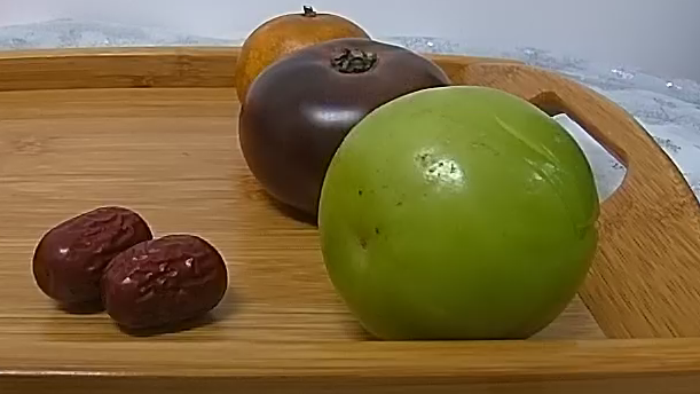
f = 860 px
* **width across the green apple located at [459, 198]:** 2.3 inches
